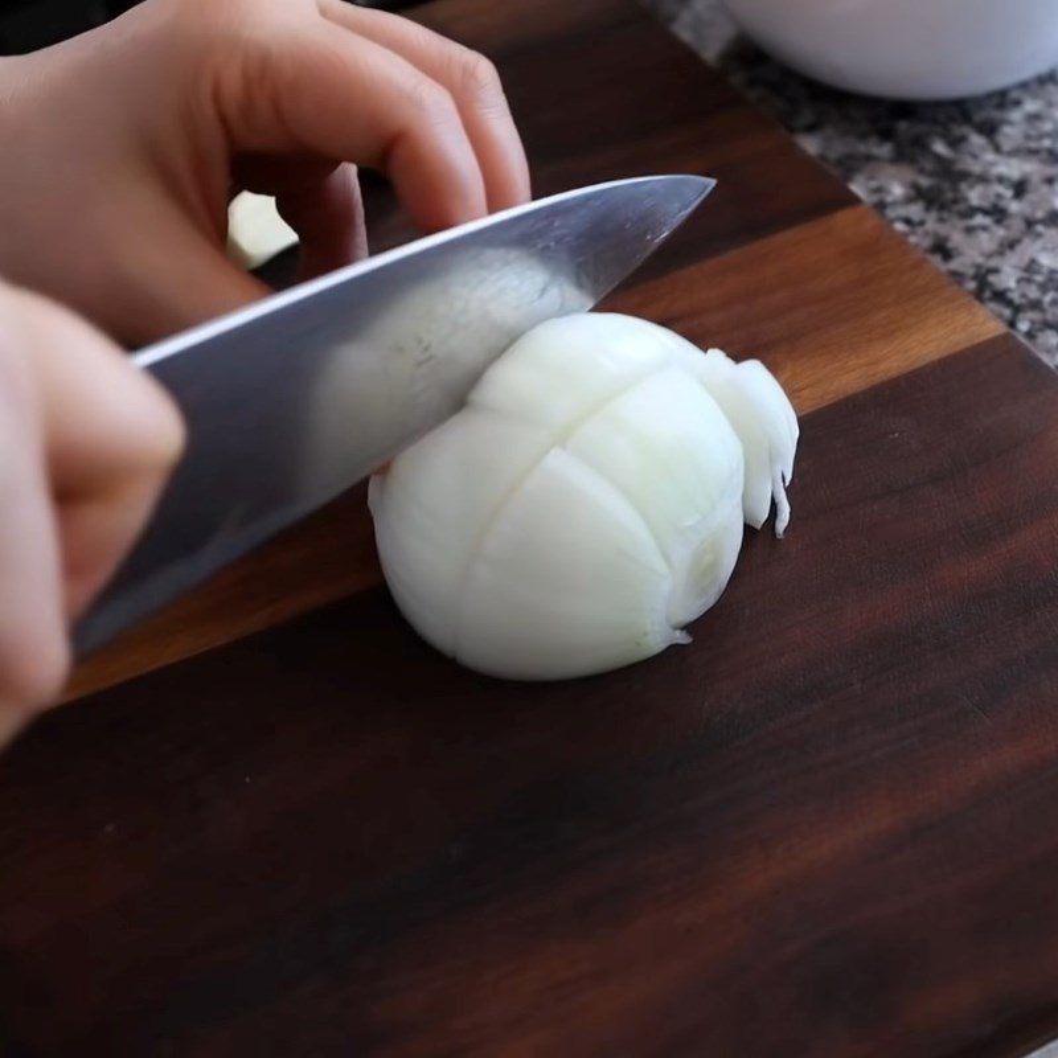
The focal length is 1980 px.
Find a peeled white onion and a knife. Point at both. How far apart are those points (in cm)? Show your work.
Peeled white onion: at (581, 500), depth ~ 44.7 cm
Knife: at (365, 372), depth ~ 43.3 cm
Offset in the image plane ~ 5.5 cm
Depth offset = 44.7 - 43.3 = 1.4 cm
Distance = sqrt(offset in the image plane**2 + depth offset**2) = sqrt(5.5**2 + 1.4**2) = 5.7 cm
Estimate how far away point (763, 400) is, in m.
0.48
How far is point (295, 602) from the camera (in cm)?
49.0
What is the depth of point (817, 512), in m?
0.50
